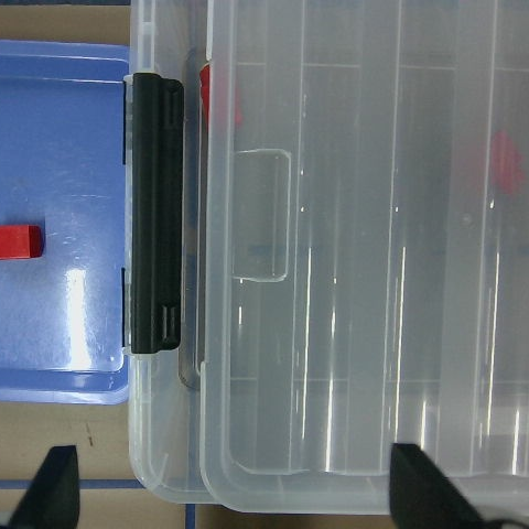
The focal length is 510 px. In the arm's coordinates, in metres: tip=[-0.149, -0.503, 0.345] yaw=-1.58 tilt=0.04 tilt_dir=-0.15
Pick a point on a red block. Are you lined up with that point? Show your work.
Red block: at (20, 241)
Going straight down, the gripper lands at: (209, 300)
Gap right in the picture ≈ -0.174 m
Gap up in the picture ≈ 0.061 m
Picture right, in the arm's axes = (cos(yaw), sin(yaw)) = (cos(-1.58), sin(-1.58)) = (-0.009, -1.000)
Picture up, in the arm's axes = (-sin(yaw), cos(yaw)) = (1.000, -0.009)
Move = gap right × picture right + gap up × picture up = -0.174 × (-0.009, -1.000) + 0.061 × (1.000, -0.009) = (0.063, 0.173) m
New position = tip + move = (-0.149, -0.503) + (0.063, 0.173) = (-0.086, -0.330) m
Distance to move = √(0.063² + 0.173²) = 0.184 m
Lined up (within 0.02 m)? 0.184 ≥ 0.02, so no
